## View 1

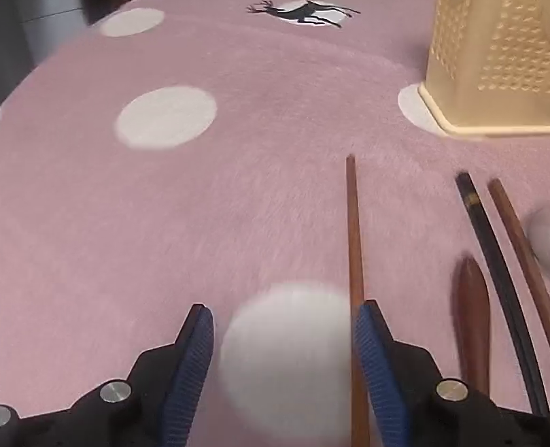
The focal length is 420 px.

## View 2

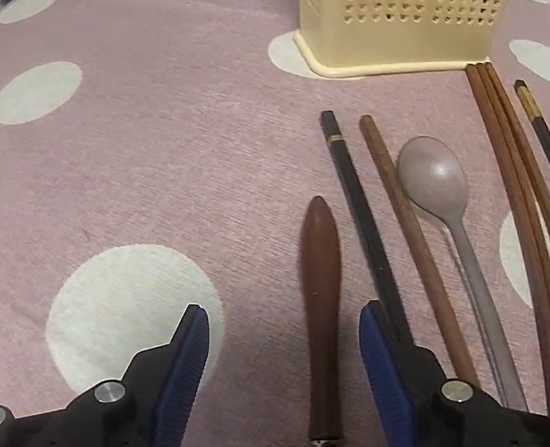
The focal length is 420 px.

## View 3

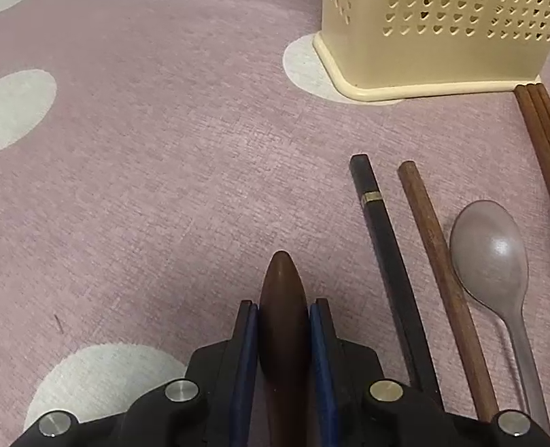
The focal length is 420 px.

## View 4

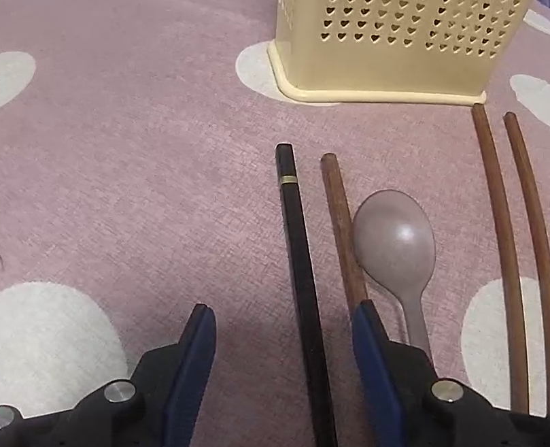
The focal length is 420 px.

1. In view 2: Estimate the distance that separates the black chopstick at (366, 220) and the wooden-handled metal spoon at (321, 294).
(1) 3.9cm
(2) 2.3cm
(1) 3.9cm
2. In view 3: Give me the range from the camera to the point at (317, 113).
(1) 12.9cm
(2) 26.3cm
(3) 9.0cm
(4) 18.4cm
(4) 18.4cm
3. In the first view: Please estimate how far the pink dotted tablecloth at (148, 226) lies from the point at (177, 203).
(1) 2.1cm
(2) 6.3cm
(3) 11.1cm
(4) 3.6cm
(1) 2.1cm
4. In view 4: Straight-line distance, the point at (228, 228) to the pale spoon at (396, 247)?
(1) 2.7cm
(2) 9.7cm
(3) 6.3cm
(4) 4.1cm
(3) 6.3cm
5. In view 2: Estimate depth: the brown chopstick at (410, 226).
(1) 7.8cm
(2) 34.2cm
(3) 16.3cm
(3) 16.3cm
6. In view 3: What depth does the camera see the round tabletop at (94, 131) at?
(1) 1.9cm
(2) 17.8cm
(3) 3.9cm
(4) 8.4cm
(2) 17.8cm
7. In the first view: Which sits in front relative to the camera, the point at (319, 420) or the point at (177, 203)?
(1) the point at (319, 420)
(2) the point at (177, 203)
(1) the point at (319, 420)
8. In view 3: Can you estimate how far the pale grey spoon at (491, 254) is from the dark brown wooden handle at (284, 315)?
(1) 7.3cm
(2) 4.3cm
(1) 7.3cm
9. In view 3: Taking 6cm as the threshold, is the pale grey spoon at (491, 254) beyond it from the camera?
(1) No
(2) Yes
(2) Yes
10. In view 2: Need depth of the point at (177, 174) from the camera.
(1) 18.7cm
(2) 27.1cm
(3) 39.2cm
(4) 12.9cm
(1) 18.7cm
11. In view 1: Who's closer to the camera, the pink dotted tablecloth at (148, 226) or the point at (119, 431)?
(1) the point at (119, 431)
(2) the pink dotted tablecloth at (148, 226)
(1) the point at (119, 431)
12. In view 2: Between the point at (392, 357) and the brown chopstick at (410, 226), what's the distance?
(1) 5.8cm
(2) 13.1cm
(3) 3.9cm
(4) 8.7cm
(4) 8.7cm
